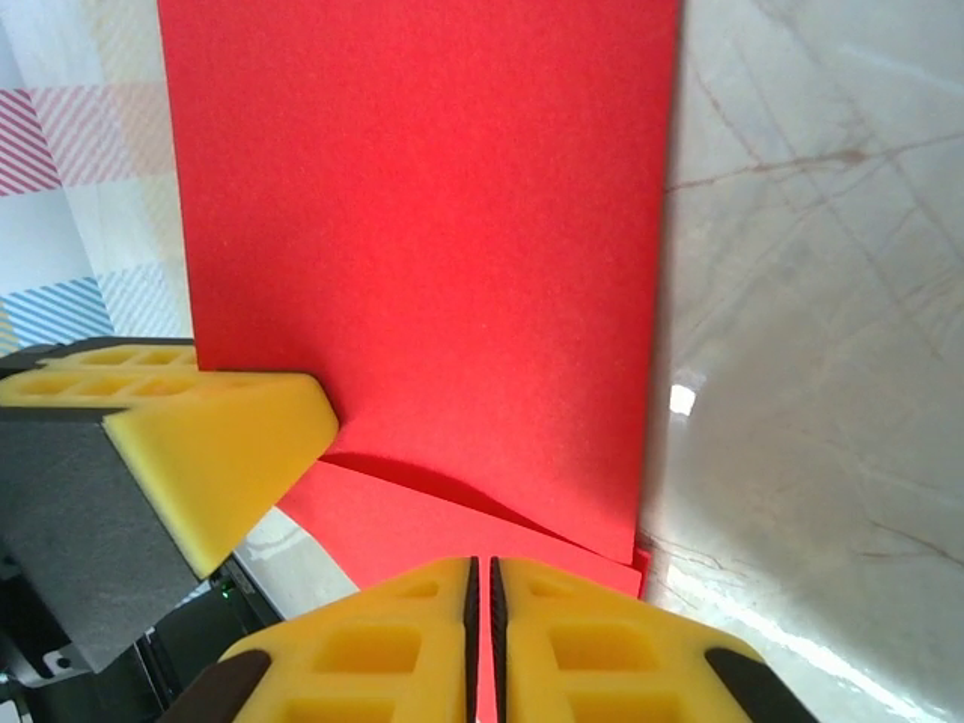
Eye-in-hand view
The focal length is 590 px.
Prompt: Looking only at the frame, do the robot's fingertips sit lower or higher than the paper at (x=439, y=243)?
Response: lower

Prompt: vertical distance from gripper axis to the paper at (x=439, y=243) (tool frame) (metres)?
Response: up 0.046 meters

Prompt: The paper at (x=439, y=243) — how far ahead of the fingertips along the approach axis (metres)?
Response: 0.035 meters

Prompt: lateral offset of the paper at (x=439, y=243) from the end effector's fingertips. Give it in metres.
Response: left 0.008 meters

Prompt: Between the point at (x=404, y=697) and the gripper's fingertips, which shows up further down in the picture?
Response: the point at (x=404, y=697)

